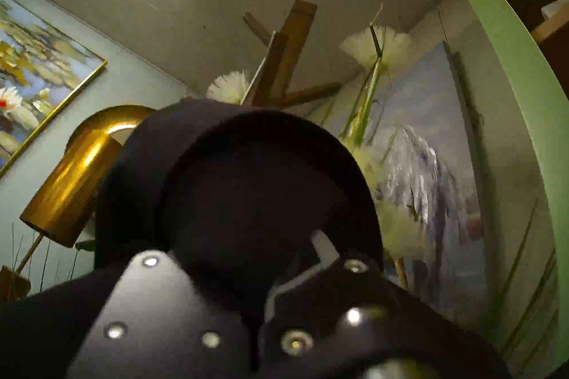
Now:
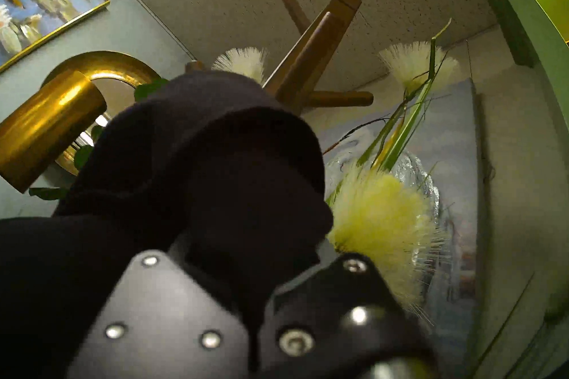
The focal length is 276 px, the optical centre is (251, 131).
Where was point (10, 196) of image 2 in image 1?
[60, 253]
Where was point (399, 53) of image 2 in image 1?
[356, 41]
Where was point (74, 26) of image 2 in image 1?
[81, 91]
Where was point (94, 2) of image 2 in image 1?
[93, 65]
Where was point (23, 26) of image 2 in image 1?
[35, 102]
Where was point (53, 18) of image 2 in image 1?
[60, 88]
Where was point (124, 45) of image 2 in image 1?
[130, 97]
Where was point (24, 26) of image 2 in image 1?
[36, 101]
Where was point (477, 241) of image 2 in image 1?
[476, 186]
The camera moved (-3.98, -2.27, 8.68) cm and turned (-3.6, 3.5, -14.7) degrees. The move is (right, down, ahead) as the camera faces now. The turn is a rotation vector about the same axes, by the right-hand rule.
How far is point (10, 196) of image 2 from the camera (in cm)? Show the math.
Match in image 1: (60, 253)
Lens distortion: too large to triangulate
Depth ≈ 110.2 cm
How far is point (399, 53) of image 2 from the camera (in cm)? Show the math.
Match in image 1: (356, 41)
Lens distortion: too large to triangulate
Depth ≈ 47.3 cm
